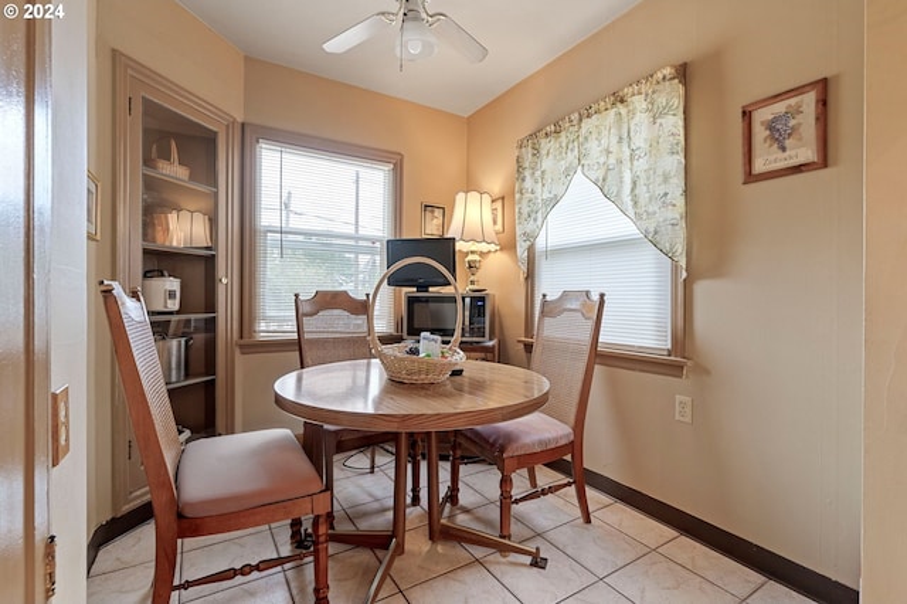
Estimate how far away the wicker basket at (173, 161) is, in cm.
228.8
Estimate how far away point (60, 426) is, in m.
0.541
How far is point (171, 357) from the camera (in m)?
2.287
